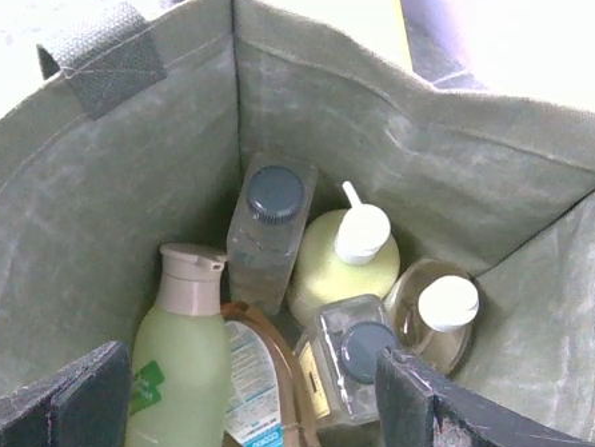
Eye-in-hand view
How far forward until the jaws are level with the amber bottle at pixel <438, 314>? Around 10.4 centimeters to go.
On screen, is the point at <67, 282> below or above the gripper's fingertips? The point at <67, 282> appears above the gripper's fingertips in the picture.
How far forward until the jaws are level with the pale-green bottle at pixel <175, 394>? Around 9.2 centimeters to go.
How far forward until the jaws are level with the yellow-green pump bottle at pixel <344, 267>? Around 16.1 centimeters to go.
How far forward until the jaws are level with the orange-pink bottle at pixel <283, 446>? Around 8.1 centimeters to go.
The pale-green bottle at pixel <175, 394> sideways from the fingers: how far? Just about 6.4 centimeters left.
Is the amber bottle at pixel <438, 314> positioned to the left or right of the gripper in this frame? Right for the amber bottle at pixel <438, 314>.
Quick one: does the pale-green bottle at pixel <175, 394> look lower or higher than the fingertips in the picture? In the picture, the pale-green bottle at pixel <175, 394> appears lower than the fingertips.
